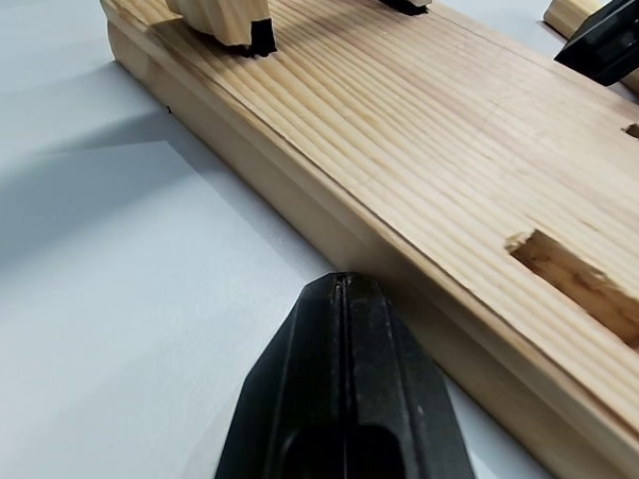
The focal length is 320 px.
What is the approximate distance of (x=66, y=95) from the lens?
0.138m

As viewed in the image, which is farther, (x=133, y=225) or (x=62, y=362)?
(x=133, y=225)

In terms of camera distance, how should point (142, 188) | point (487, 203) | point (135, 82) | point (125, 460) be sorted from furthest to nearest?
point (135, 82)
point (142, 188)
point (487, 203)
point (125, 460)

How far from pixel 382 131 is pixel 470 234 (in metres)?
0.045

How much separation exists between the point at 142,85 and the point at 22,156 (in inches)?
2.34

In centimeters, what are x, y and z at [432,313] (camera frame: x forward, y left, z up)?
(7.5, -2.7, -1.8)

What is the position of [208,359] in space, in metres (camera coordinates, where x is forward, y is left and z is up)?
(0.080, 0.028, -0.030)

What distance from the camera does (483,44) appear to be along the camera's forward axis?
0.476 ft

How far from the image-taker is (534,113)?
116mm

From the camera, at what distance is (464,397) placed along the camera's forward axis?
0.078 metres

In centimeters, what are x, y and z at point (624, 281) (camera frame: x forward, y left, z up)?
(7.3, -7.3, -1.0)

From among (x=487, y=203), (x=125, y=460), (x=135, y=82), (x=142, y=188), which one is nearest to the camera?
(x=125, y=460)

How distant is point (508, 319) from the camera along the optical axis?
0.207ft

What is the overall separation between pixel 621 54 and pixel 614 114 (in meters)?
0.064

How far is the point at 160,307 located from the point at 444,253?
0.074 metres

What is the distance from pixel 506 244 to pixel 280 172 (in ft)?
0.213

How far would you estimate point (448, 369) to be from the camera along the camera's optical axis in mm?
80

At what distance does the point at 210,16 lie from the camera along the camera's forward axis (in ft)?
0.373

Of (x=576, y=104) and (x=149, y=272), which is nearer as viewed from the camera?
(x=149, y=272)

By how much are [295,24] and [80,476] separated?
0.527 ft

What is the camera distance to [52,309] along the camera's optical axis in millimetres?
83

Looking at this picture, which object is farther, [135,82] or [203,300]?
[135,82]

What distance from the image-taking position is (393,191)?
3.37 inches
